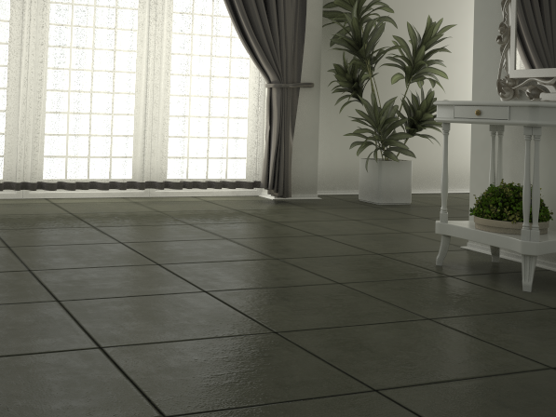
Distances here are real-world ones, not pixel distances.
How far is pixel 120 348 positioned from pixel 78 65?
3777mm

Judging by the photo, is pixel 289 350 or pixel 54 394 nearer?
pixel 54 394

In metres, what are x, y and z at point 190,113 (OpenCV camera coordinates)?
(-0.69, -0.74, 6.39)

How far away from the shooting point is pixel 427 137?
264 inches

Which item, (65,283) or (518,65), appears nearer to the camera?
(65,283)

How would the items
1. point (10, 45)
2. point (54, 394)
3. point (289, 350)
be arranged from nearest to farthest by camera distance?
point (54, 394) < point (289, 350) < point (10, 45)

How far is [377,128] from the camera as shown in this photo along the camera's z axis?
6.61 m

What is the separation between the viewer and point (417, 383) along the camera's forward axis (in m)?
2.36

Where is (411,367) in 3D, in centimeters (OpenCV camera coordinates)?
(38, 45, 250)

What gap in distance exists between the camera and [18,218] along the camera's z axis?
5.15m

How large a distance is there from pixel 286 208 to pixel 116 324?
355 centimetres

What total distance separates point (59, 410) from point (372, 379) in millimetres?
854

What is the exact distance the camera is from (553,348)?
2.77 meters

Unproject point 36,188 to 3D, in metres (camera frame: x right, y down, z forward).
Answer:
(-1.74, -0.14, 5.88)

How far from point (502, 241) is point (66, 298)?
6.22 feet

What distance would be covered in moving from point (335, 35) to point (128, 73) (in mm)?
1693

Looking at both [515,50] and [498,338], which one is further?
[515,50]

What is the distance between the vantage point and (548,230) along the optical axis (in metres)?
3.98

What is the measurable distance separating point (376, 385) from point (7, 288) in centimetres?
162

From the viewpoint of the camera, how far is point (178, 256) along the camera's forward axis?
13.4ft

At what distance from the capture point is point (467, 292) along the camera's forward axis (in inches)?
140

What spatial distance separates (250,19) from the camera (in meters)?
6.27

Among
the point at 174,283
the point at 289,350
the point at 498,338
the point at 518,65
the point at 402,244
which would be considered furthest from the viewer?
the point at 402,244
